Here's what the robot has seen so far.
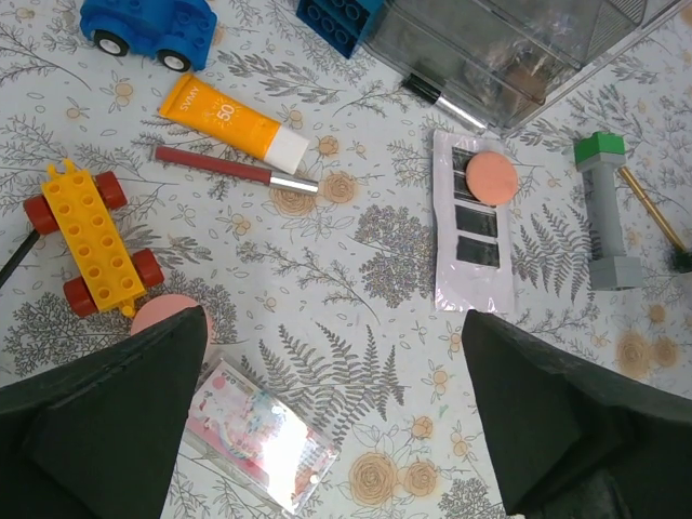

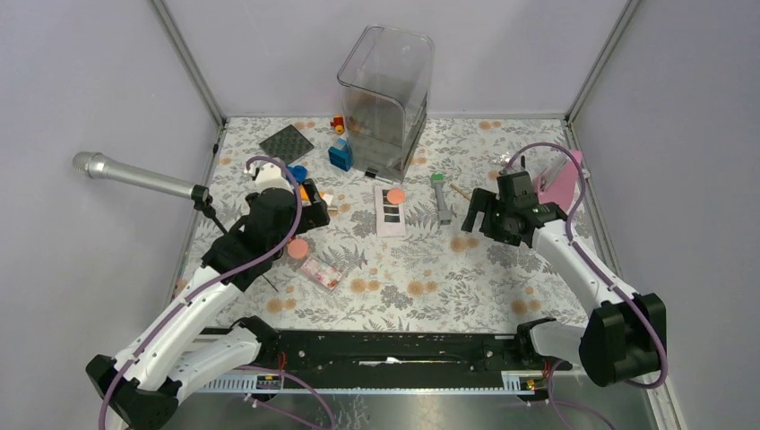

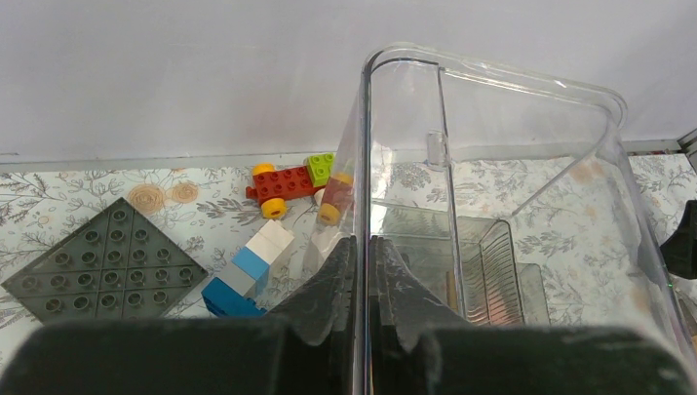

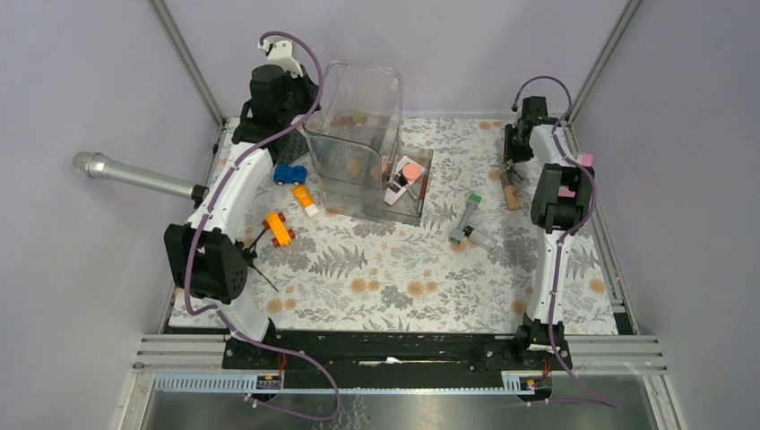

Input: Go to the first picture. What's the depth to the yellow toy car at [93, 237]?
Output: 31.2 centimeters
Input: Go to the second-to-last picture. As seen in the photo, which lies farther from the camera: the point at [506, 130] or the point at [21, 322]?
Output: the point at [21, 322]
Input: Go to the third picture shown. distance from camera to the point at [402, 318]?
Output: 7.7 centimeters
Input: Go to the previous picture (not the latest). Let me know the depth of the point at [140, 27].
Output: 34.8 centimeters
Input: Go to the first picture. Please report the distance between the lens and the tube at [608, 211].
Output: 46.0 centimeters
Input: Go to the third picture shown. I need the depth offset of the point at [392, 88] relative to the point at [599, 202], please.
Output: -5.1 centimeters
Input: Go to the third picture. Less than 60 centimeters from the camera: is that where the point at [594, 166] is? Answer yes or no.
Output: yes
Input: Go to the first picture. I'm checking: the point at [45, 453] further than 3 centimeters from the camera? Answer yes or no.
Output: yes
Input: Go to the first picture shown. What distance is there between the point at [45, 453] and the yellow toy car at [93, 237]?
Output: 27.7 centimeters
